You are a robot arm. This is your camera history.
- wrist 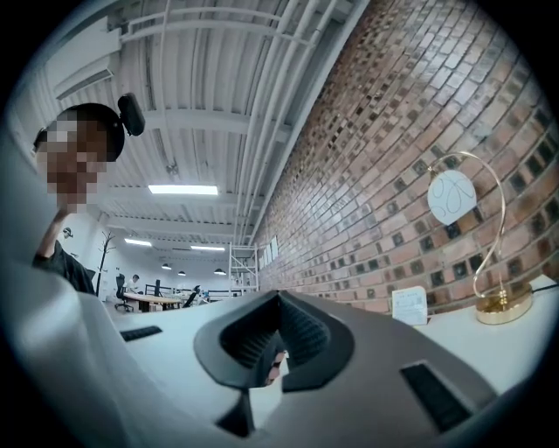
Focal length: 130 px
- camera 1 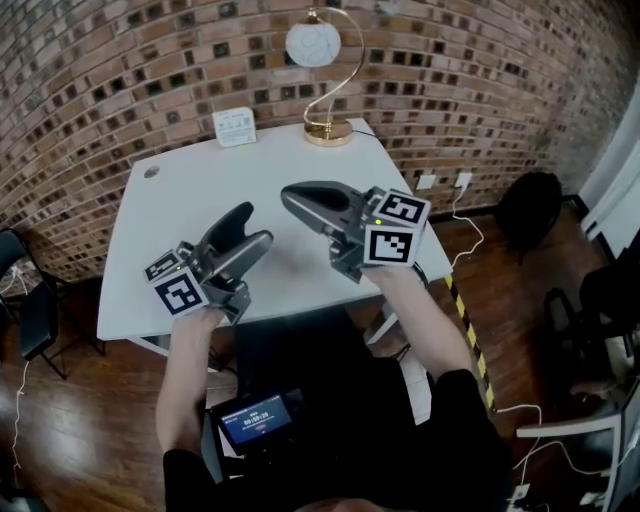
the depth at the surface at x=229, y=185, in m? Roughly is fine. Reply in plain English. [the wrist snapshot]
2.7 meters from the camera.
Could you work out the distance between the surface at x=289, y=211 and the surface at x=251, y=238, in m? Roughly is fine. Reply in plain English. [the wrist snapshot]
~2.8 meters
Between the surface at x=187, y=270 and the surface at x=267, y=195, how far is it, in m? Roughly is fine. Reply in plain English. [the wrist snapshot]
It comes to 4.5 meters.
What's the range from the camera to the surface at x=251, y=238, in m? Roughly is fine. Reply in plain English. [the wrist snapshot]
Looks like 4.0 meters.
